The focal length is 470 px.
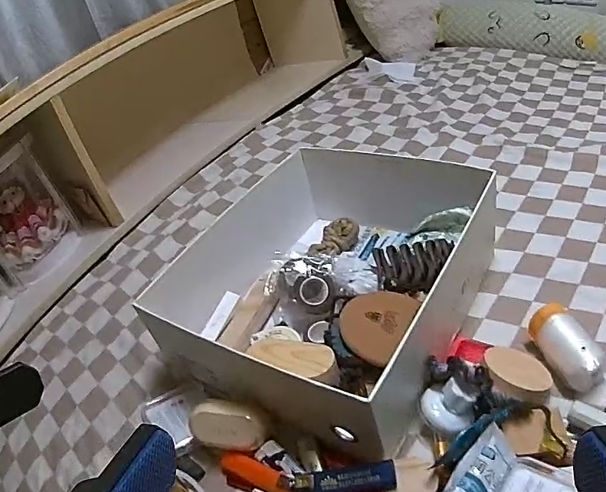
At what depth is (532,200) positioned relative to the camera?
579 millimetres

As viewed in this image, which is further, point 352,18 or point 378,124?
point 352,18

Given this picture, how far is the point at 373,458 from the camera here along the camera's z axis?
353mm

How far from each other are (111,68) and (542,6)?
3.333ft

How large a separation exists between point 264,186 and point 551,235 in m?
0.355

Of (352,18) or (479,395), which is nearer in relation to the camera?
(479,395)

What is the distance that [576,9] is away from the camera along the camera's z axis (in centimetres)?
92.7

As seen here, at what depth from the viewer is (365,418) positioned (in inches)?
12.21

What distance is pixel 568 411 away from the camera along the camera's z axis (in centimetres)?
31.6

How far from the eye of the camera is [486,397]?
0.332 m

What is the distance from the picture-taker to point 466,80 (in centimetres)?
92.0

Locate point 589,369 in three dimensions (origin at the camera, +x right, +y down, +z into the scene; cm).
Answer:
(23.4, 10.0, 32.8)

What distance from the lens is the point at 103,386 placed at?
1.675ft

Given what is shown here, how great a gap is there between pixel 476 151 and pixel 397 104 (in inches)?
9.67

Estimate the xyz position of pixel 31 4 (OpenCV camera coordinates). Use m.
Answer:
(-0.585, -0.510, 0.777)

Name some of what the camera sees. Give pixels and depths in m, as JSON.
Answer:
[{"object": "silver bottle", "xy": [568, 346], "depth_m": 0.354}, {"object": "white cardboard box", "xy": [289, 380], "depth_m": 0.335}]

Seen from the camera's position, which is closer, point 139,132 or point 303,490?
point 303,490

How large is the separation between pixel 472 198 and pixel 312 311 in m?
0.218
